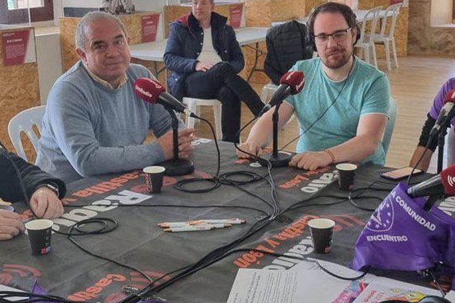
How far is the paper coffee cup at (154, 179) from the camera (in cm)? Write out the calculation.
Edges: (154, 165), (154, 194)
Actual size ≈ 9.1 cm
Apparent size = 194 - 165 = 29 px
Focal length ≈ 700 px
Depth = focal length × actual size / apparent size = 700 × 9.1 / 29 = 219.7 cm
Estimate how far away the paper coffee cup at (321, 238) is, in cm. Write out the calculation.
Edges: (321, 217), (321, 253)
Actual size ≈ 8.7 cm
Apparent size = 253 - 217 = 36 px
Depth = focal length × actual size / apparent size = 700 × 8.7 / 36 = 169.2 cm
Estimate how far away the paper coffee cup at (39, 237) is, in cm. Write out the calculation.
Edges: (39, 218), (39, 255)
Actual size ≈ 9.0 cm
Apparent size = 255 - 218 = 37 px
Depth = focal length × actual size / apparent size = 700 × 9.0 / 37 = 170.3 cm
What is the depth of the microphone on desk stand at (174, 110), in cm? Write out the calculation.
Edges: (151, 78), (187, 174)
Actual size ≈ 35.0 cm
Apparent size = √((187 - 151)² + (174 - 78)²) = 103 px
Depth = focal length × actual size / apparent size = 700 × 35.0 / 103 = 237.9 cm
